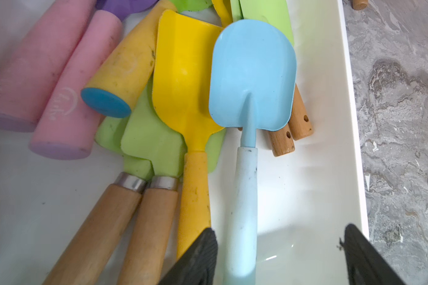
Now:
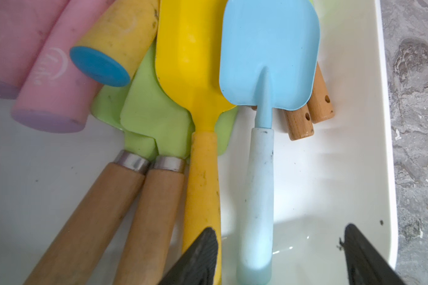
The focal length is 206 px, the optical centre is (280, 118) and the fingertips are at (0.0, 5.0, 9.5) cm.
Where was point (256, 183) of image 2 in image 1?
[241, 196]
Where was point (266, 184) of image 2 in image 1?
[250, 197]
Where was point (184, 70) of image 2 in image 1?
[177, 99]
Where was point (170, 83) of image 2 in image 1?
[165, 111]
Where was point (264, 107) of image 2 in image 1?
[248, 128]
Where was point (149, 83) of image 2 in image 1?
[146, 112]
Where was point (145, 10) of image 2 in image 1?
[144, 52]
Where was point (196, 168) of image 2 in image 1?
[188, 185]
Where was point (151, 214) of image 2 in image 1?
[148, 229]
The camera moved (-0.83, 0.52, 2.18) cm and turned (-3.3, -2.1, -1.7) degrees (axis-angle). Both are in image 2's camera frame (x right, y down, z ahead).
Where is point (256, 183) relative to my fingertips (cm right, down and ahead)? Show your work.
In image 1: (241, 196)
Lens distortion: small
Without the rotation = (241, 196) rotated by (3.3, 2.1, 1.7) degrees = (247, 181)
Shift in x = 247 - 256 = -9 px, too small to triangulate
Estimated depth ≈ 13.4 cm
Right of the camera ≈ -1.6 cm
Down from the camera ≈ 4.0 cm
Offset = (right, down, depth) - fingertips = (-1.6, 4.0, 13.4) - (0.0, 5.0, 9.5) = (-1.6, -1.0, 3.9) cm
Is that point where the fingertips would close? no
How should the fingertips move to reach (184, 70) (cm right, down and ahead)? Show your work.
In image 1: (177, 99)
Lens distortion: small
Without the rotation = (177, 99) rotated by (3.3, 2.1, 1.7) degrees = (186, 84)
Shift in y = 84 - 70 = 14 px
Pixels from centre = 84 - 118 = -34 px
Depth = (focal length * move down - pixels from centre * move ahead) / shift = (206 * 0.52 - (-34) * 2.18) / 14 = (107.12 - (-74.12)) / 14 = 181.24 / 14 = 12.9 cm
Right of the camera ≈ -6.0 cm
Down from the camera ≈ -2.8 cm
Offset = (right, down, depth) - fingertips = (-6.0, -2.8, 12.9) - (0.0, 5.0, 9.5) = (-6.0, -7.8, 3.4) cm
Is that point where the fingertips would close? no
